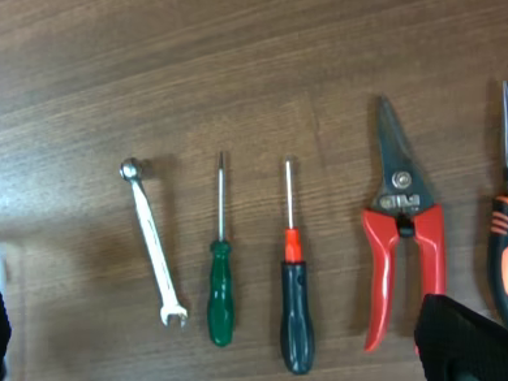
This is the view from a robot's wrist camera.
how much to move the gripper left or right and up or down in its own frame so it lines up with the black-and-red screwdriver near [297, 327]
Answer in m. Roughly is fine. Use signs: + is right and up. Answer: (0.06, -0.15)
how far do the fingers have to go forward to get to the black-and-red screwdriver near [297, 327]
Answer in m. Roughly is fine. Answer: 0.14
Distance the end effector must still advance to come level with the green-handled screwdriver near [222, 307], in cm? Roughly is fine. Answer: 15
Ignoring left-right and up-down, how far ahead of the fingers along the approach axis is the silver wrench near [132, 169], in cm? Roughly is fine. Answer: 19
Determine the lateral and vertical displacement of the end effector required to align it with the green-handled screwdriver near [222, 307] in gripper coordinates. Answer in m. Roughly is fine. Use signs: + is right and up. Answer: (0.01, -0.15)
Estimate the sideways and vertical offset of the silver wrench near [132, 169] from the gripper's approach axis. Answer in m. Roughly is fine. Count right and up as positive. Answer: (-0.06, -0.06)
